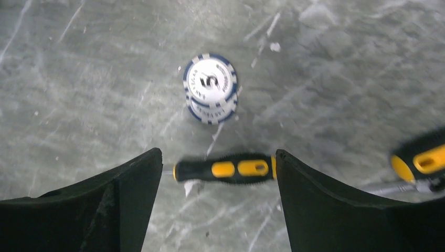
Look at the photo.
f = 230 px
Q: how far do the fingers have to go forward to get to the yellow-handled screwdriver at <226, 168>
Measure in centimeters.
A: 0.6 cm
